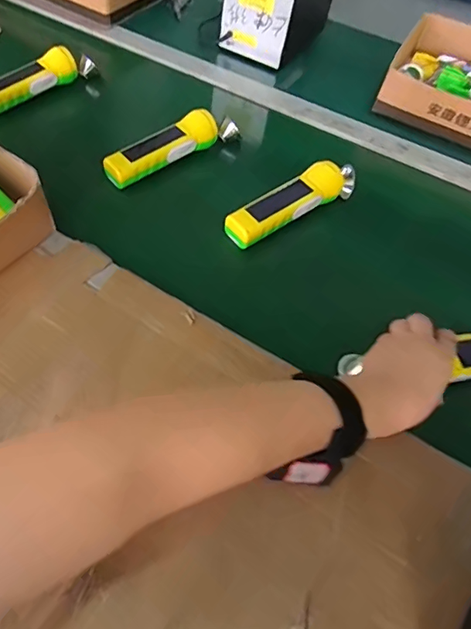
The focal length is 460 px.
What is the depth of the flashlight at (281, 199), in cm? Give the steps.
Opposite edges: (225, 233), (354, 170)
Actual size ≈ 18.4 cm
Apparent size = √((354 - 225)² + (233 - 170)²) = 144 px
Distance = focal length × actual size / apparent size = 460 × 18.4 / 144 = 58.8 cm
